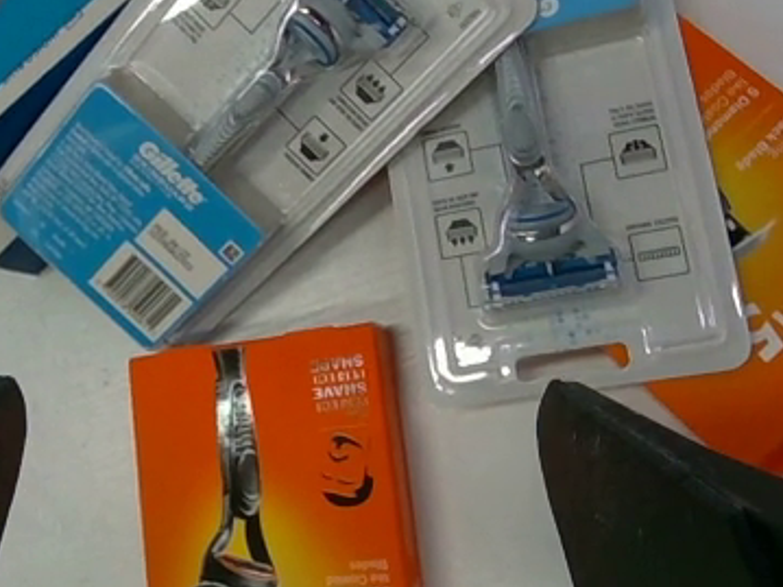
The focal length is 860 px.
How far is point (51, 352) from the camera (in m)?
0.376
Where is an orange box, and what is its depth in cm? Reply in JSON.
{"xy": [282, 568], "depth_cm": 30.6}
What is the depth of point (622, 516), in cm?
10.9
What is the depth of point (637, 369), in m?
0.275
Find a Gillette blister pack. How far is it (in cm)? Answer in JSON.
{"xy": [559, 214], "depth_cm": 27.5}
